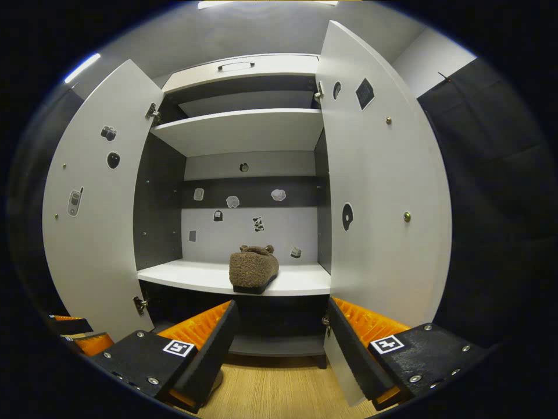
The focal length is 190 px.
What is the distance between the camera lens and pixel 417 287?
100 mm

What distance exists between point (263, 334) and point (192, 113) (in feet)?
2.954

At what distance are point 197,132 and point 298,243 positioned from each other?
53.7cm

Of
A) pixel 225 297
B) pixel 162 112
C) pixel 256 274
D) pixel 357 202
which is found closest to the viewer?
pixel 357 202

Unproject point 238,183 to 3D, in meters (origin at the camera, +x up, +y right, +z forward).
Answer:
(0.108, -0.148, 0.666)

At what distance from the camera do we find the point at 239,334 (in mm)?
406

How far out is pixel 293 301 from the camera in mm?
601

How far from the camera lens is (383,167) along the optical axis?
0.160 m

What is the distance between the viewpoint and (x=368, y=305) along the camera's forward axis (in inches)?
6.79

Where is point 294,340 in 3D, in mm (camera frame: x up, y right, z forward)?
(-400, 42, 384)

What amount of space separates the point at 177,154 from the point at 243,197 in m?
0.323

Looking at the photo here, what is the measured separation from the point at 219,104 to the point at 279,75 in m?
0.262

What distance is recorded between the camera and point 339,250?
0.987 feet

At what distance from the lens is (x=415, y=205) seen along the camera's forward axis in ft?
0.375

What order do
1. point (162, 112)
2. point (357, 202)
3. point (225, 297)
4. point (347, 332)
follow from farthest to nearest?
point (225, 297) > point (162, 112) > point (357, 202) > point (347, 332)

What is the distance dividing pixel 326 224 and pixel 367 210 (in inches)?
11.81

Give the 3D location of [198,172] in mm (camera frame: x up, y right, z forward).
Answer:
(167, -318, 674)

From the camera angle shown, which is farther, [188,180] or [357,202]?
[188,180]

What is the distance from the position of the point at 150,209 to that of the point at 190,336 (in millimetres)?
506

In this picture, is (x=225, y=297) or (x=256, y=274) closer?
(x=256, y=274)

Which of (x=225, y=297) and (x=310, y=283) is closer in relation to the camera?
(x=310, y=283)

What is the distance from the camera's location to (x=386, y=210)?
15.9cm

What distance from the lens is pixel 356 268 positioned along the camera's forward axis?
22.6 cm
